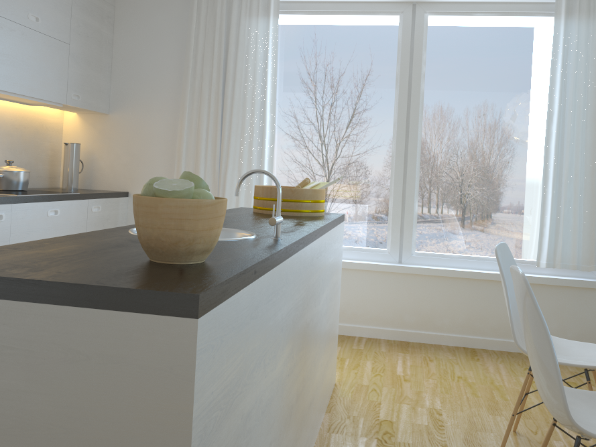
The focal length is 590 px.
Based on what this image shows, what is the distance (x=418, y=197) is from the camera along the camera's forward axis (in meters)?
4.35

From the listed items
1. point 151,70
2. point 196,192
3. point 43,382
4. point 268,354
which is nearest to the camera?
point 43,382

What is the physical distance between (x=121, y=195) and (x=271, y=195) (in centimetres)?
198

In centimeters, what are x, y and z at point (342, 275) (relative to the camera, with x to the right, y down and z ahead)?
(33, 38, 440)

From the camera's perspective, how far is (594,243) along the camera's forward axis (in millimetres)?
3938

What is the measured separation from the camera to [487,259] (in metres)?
4.29

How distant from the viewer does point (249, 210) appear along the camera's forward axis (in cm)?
321

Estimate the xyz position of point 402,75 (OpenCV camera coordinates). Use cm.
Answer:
(77, -109, 428)

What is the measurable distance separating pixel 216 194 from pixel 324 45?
1382 millimetres

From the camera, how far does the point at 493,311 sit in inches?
166

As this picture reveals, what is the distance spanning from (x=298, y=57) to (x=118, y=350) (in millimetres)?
3739

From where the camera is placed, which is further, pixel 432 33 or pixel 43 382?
pixel 432 33

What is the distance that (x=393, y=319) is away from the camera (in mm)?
4356

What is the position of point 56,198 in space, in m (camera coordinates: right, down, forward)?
(-1.50, -0.16, 3.69)

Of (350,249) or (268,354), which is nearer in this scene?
(268,354)

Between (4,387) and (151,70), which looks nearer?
(4,387)

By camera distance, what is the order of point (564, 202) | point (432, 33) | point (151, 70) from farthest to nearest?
point (151, 70) > point (432, 33) > point (564, 202)

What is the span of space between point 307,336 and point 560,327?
2655 mm

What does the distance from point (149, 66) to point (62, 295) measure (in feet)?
12.6

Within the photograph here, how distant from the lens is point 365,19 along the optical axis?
4.32 m

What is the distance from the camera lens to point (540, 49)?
413 centimetres

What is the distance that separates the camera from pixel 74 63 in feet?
13.4

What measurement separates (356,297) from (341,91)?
1531mm
